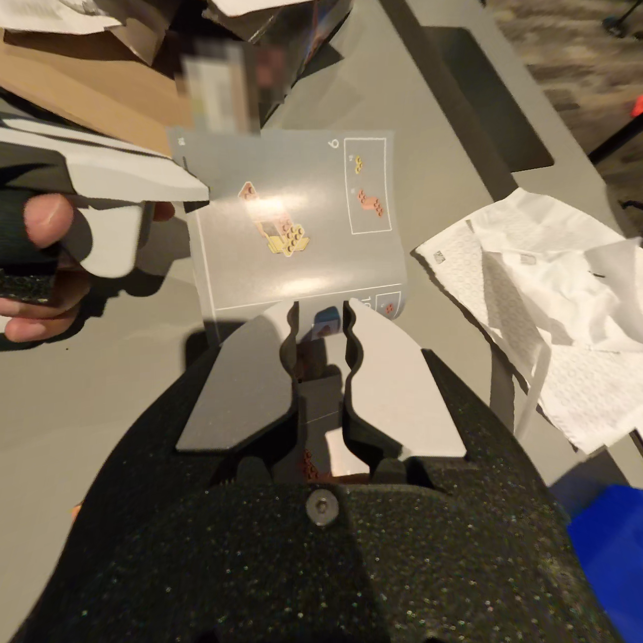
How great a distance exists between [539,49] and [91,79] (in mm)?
3231

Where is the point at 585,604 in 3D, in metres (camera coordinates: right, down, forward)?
(0.042, 0.045, 0.043)

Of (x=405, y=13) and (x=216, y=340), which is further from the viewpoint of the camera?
(x=405, y=13)

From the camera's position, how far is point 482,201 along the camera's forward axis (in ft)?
0.99

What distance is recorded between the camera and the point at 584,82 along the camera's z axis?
6.777 feet

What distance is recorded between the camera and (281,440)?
7.1 cm

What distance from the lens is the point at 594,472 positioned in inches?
9.10

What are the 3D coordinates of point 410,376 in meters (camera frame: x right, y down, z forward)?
(0.027, 0.017, 0.083)

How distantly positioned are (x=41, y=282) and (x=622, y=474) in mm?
437

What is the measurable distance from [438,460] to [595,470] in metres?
0.29

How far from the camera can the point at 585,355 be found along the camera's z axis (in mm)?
221

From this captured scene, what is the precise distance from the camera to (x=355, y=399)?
0.248 ft

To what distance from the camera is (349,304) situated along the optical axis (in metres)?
0.12

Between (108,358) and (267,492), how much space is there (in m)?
0.19

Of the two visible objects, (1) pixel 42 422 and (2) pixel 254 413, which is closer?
(2) pixel 254 413

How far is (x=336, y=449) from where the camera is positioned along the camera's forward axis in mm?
192

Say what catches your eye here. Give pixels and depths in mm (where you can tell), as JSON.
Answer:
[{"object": "dark box", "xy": [278, 27]}, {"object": "instruction booklet", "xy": [295, 215], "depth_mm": 157}, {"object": "open cardboard box", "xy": [87, 80], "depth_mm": 241}, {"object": "grey table", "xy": [104, 382], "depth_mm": 179}, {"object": "blue bin", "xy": [609, 539], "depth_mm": 184}]

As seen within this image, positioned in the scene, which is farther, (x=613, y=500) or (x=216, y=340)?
(x=613, y=500)
